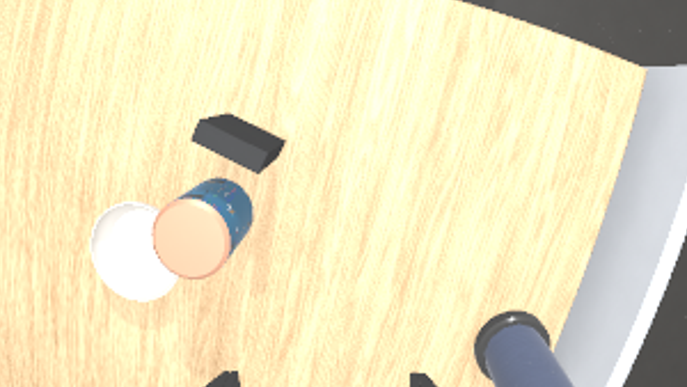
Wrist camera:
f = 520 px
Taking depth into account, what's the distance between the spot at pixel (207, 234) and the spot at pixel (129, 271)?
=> 18 cm
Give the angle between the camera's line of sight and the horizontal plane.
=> 78 degrees
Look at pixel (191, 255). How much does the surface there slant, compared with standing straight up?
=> 90 degrees
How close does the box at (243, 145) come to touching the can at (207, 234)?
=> 4 cm
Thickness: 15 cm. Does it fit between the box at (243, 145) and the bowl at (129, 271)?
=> no
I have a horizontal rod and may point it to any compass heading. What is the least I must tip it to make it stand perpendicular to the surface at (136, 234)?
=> 90 degrees
